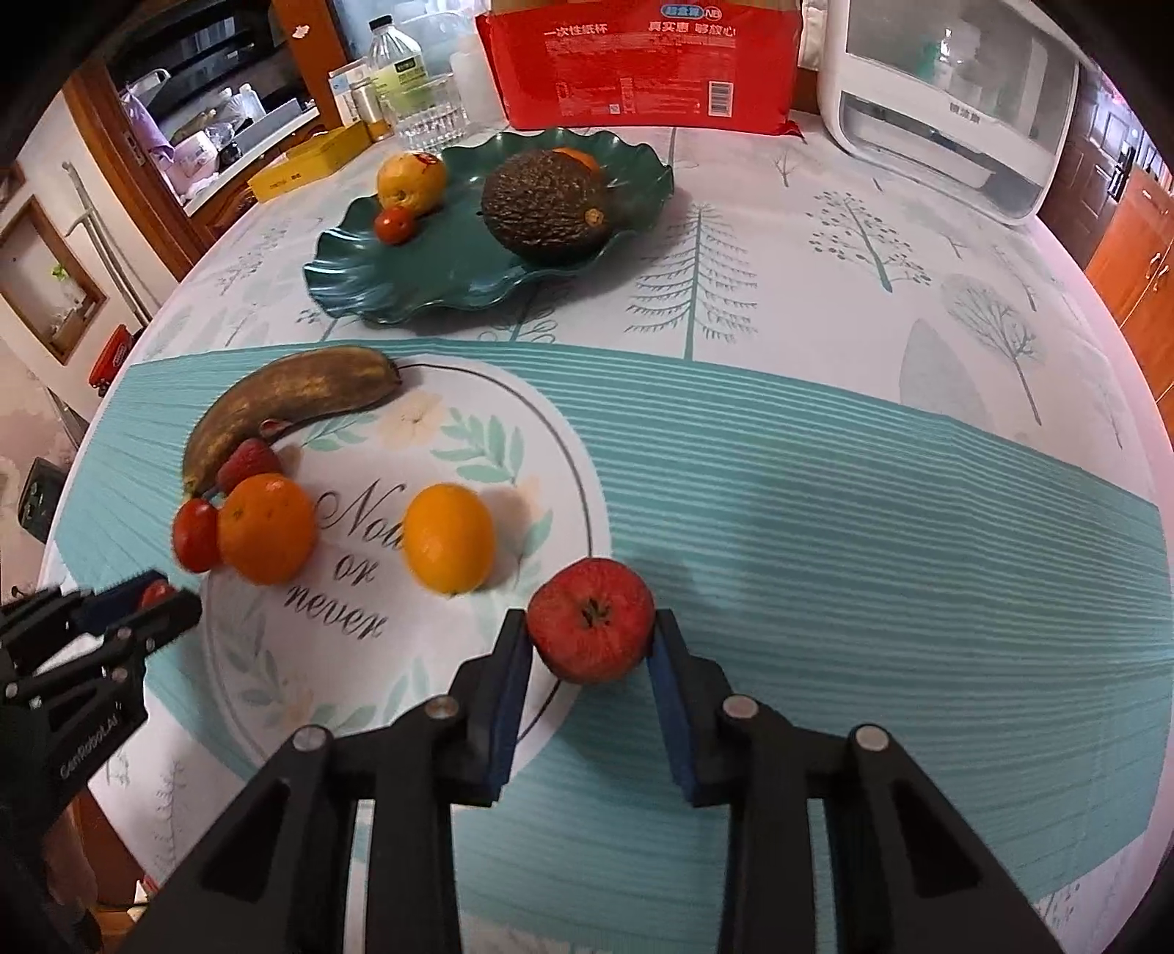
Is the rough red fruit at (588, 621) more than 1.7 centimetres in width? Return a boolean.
true
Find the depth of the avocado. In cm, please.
roughly 17.1 centimetres
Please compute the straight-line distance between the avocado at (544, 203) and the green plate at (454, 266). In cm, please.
roughly 7.6 centimetres
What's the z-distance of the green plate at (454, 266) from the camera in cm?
roughly 22.2 centimetres
